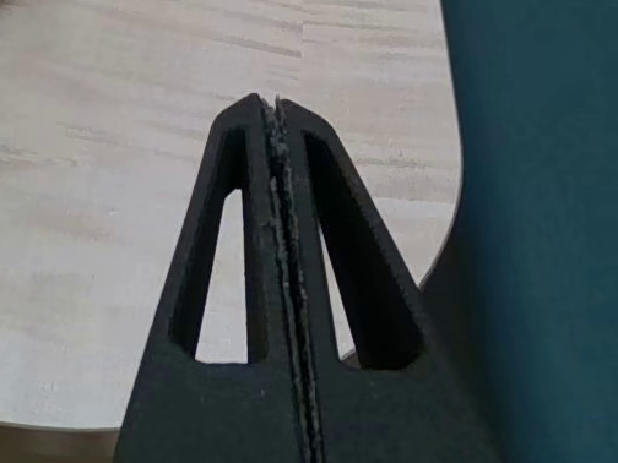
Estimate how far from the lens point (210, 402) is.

7.9 cm

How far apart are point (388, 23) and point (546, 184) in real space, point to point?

40.6 cm

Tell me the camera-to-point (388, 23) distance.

36.3 cm

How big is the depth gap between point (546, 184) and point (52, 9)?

38.1 cm

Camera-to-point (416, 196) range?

30.6 cm

